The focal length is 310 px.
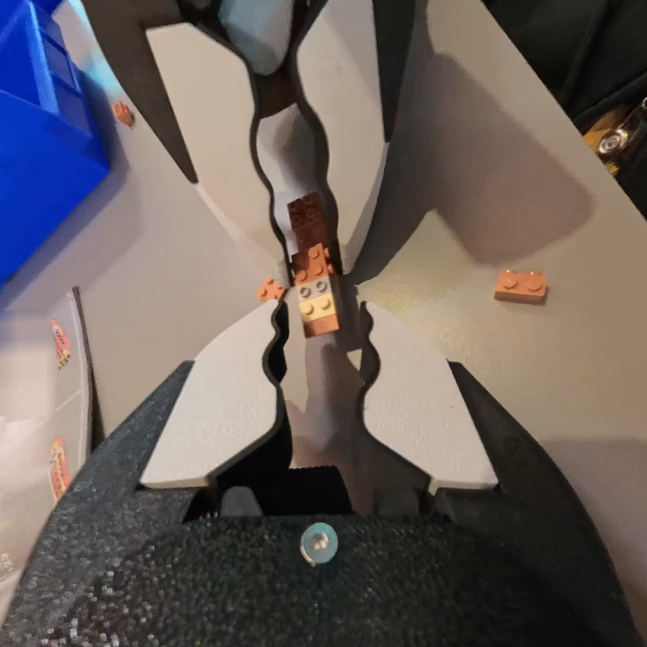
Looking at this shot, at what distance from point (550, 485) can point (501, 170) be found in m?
0.133

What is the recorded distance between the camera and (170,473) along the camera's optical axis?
0.201 ft

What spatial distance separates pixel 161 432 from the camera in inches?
2.75

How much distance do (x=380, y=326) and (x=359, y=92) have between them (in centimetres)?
8.0

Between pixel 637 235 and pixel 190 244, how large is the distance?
0.756ft

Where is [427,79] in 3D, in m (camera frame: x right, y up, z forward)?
(0.054, 0.127, 0.166)

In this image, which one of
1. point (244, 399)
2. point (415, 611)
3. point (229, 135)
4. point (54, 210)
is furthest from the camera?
point (54, 210)

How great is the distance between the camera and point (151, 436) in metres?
0.069

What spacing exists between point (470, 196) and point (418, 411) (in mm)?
113

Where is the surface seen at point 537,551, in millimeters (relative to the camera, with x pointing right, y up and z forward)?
(36, -38, 50)

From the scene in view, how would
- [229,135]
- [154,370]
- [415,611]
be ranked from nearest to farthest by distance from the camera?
[415,611]
[229,135]
[154,370]

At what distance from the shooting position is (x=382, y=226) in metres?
0.158

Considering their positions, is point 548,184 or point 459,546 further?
point 548,184

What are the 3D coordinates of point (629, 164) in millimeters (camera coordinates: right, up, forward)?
(127, 66, 130)

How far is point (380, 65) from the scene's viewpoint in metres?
0.105

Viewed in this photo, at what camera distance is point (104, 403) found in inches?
8.48

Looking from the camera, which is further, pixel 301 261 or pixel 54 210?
pixel 54 210

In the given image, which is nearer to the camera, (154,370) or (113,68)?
(113,68)

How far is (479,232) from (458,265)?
0.017 m

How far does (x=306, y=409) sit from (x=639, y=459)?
0.124 m

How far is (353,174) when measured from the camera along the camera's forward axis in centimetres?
11.9

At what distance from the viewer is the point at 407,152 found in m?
0.161

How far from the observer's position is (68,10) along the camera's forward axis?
0.400 m
